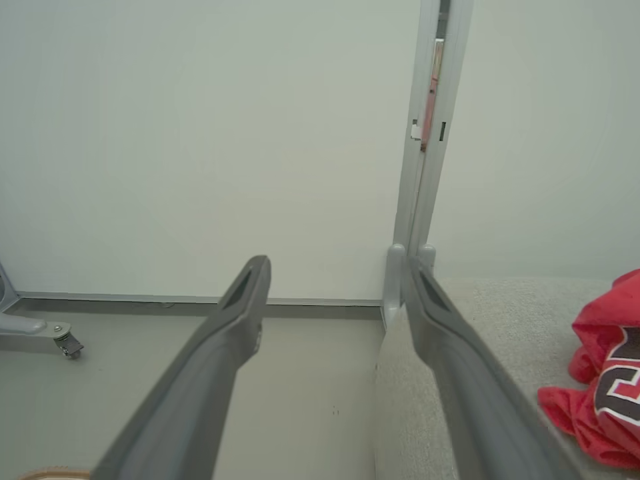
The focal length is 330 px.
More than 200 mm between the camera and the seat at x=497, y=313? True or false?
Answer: true
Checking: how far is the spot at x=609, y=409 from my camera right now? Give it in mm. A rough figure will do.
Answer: 189 mm
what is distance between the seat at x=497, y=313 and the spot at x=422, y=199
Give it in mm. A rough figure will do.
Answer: 370 mm
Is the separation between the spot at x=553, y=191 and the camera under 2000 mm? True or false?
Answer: true
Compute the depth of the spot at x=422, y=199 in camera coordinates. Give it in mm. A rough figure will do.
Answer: 683 mm
